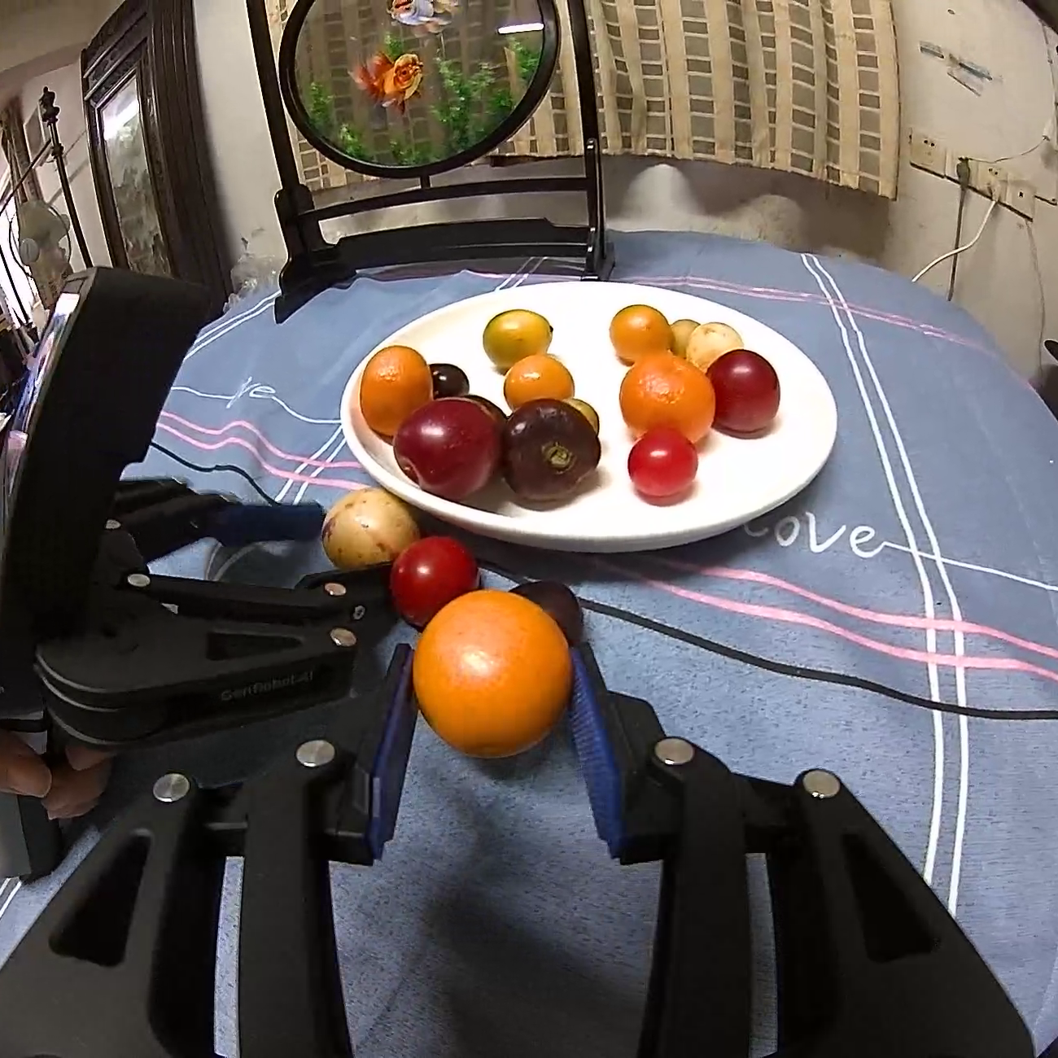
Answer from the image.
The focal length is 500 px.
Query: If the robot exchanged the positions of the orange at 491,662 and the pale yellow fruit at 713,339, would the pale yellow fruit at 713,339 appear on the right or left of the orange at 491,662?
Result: left
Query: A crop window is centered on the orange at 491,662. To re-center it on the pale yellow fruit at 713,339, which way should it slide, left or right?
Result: right
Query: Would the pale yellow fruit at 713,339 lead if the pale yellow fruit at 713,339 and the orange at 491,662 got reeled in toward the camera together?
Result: no
